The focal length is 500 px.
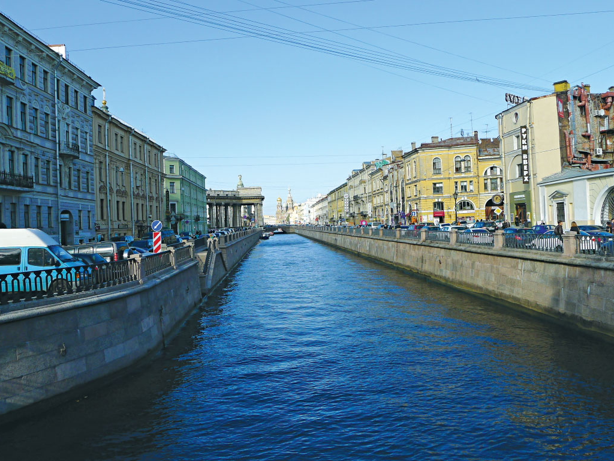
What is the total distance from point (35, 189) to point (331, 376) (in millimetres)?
27560

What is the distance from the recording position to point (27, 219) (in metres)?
31.6

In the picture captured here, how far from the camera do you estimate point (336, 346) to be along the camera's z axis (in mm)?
16380

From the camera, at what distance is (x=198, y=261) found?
88.1 feet

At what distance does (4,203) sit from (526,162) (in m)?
39.1

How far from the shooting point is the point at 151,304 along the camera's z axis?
1536cm

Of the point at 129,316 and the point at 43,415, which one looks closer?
the point at 43,415

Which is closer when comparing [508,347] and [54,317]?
[54,317]

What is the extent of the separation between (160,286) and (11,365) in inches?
281

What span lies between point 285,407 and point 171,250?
10.8 metres

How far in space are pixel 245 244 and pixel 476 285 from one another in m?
44.7

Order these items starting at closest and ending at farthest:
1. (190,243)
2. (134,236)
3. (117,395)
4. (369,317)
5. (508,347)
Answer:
1. (117,395)
2. (508,347)
3. (369,317)
4. (190,243)
5. (134,236)

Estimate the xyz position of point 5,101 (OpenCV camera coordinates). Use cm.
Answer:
(-1776, -758, 2926)

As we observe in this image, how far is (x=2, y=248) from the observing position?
1429 centimetres

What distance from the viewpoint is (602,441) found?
30.7 feet

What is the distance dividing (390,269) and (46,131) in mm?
27711

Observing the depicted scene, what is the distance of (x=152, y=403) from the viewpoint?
11.6 metres

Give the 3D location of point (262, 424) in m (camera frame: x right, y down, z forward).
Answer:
(-0.93, 4.06, 10.41)

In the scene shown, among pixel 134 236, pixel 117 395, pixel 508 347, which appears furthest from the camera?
pixel 134 236

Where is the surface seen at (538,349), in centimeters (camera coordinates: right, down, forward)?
(706, 361, 1523)

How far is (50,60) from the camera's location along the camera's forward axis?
113 feet

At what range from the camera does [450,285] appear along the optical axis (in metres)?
29.2

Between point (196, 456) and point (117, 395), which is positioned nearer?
point (196, 456)
